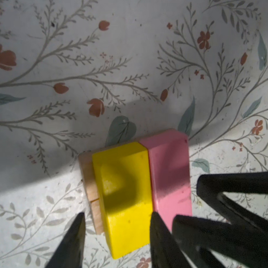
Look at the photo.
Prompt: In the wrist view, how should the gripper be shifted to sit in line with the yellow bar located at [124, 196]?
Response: 5 millimeters right and 5 millimeters up should do it.

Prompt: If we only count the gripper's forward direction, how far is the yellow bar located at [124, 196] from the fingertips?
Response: Approximately 13 millimeters.

